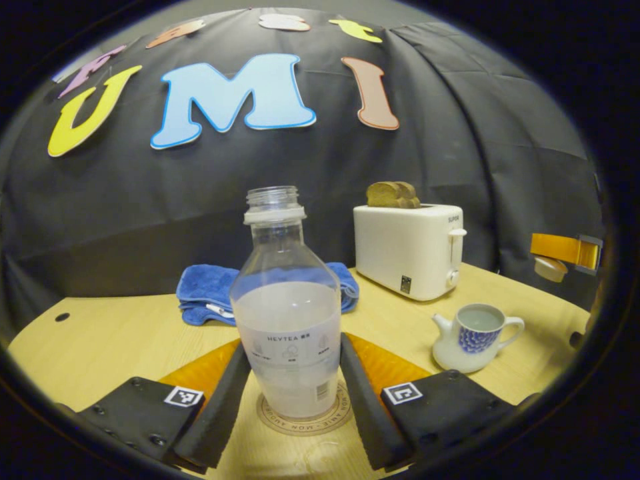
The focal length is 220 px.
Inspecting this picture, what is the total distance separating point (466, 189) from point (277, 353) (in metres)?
0.701

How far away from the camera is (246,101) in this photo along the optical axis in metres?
0.371

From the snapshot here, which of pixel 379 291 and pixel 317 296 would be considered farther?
pixel 379 291

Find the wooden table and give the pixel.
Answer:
[115, 341]

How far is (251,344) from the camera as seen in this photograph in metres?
0.097

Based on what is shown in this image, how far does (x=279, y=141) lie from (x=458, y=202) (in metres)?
0.531

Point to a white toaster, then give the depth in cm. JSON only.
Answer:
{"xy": [409, 250], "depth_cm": 32.0}

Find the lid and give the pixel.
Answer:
[549,268]

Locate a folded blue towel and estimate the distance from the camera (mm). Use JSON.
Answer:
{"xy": [205, 300], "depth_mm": 306}

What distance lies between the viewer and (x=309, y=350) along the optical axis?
3.72 inches

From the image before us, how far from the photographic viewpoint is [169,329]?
0.885ft

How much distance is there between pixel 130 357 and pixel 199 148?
47.5 cm

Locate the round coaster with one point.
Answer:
[307,421]

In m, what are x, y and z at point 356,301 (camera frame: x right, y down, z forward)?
(0.061, 0.111, 0.330)

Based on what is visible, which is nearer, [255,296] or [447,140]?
[255,296]

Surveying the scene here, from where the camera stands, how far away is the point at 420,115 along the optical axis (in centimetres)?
47.5

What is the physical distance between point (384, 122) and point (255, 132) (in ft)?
1.064

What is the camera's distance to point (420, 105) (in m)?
0.471

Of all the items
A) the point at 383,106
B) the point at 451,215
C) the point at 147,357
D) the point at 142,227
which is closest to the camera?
the point at 147,357

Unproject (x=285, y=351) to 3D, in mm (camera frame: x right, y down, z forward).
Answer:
(-16, 63, 91)

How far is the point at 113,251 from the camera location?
345mm

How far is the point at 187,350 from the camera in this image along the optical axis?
0.720ft

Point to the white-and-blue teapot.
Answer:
(475, 333)
